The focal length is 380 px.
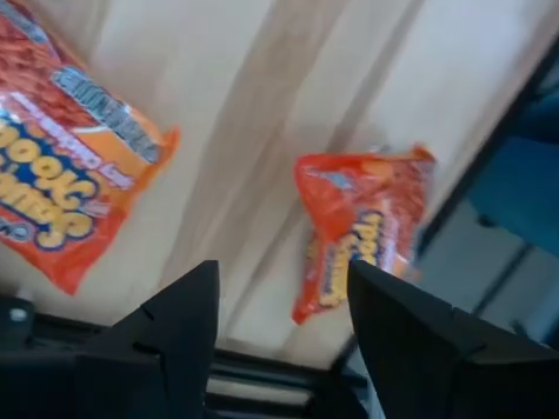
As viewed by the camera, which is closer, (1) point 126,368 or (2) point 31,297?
(1) point 126,368

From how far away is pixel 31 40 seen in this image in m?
0.177

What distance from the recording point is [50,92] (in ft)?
0.607

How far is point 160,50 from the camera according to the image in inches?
9.26

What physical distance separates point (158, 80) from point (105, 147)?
0.064m

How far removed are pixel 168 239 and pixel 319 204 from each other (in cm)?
12.1

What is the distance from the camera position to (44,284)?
0.271m

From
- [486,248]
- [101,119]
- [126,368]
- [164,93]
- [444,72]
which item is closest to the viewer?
[126,368]

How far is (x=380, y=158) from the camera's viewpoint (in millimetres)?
298

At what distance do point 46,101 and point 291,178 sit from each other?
0.183 m

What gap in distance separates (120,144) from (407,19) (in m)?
0.226

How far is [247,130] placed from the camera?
0.280 meters

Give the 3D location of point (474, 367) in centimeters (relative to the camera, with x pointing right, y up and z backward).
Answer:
(2.9, -2.3, -5.8)

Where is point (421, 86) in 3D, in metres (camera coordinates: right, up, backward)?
(0.115, 0.100, -0.319)

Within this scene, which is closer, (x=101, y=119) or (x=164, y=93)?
(x=101, y=119)

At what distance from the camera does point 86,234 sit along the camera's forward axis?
223 millimetres

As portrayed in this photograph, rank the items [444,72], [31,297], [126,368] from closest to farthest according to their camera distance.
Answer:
1. [126,368]
2. [31,297]
3. [444,72]

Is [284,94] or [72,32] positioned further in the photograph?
[284,94]

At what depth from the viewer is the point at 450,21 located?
0.994 feet

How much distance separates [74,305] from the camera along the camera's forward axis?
11.33 inches

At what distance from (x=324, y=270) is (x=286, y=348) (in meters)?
0.135

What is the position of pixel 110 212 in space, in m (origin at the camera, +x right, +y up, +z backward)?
(-0.104, -0.002, -0.226)

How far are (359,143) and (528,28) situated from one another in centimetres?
17.0
